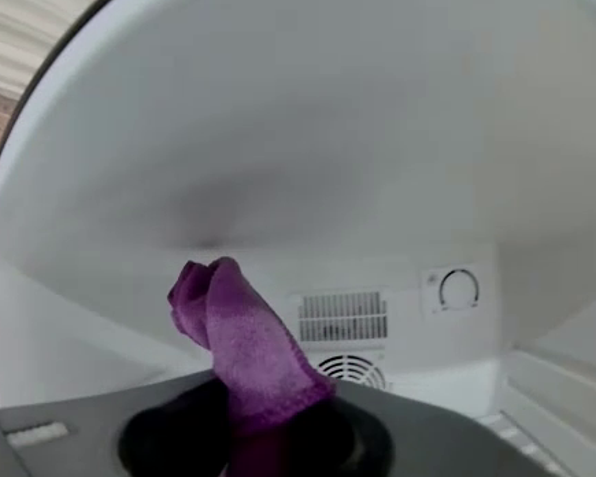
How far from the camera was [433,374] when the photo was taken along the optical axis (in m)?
0.167

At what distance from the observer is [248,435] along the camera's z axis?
0.062 meters

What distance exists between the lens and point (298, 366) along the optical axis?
7.7cm

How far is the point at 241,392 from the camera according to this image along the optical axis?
7.0 cm

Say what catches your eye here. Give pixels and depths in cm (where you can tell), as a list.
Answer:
- thermostat dial [456,287]
- purple cloth [240,333]: 7.9 cm
- slotted vent [344,315]

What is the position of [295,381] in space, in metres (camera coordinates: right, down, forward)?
(0.001, 0.058, 0.073)

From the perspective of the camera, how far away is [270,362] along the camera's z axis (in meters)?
0.075

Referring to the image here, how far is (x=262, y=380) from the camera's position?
72 millimetres

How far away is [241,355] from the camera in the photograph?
7.5 cm

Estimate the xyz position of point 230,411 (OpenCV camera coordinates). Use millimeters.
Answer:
(-26, 74, 68)

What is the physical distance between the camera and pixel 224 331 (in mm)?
80
